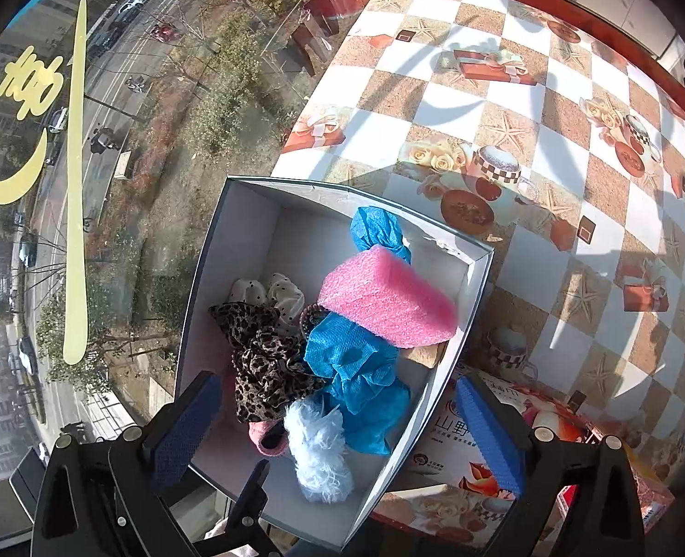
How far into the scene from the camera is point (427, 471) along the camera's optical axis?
0.185m

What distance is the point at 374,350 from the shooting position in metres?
0.166

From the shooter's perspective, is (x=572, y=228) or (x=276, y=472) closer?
(x=572, y=228)

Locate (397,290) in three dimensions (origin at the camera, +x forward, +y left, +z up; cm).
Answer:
(14.7, -2.9, -0.6)

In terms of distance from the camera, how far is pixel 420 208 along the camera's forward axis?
0.255m

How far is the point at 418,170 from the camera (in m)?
0.256

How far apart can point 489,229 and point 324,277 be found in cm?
16.6

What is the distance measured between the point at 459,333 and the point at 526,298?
109 millimetres

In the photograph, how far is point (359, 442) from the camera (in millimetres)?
219

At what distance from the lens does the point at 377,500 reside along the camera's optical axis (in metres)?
0.161

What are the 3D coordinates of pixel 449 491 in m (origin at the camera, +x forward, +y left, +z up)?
(0.232, -0.120, -0.233)

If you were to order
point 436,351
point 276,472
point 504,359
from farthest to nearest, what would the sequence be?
point 276,472
point 504,359
point 436,351

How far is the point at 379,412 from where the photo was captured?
21.4 centimetres

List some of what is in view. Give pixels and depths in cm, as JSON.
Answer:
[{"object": "leopard-print cloth", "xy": [266, 364], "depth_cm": 21.8}, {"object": "pink sponge", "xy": [386, 299], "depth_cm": 15.0}, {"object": "checked tablecloth", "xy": [542, 171], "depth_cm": 21.7}, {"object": "blue cloth", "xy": [348, 359], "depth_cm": 17.3}, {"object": "open white box", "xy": [206, 272], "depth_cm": 21.6}]

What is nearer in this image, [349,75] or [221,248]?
[221,248]

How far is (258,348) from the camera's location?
228 millimetres

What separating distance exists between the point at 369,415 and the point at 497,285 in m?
0.161

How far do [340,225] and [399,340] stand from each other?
14.0cm
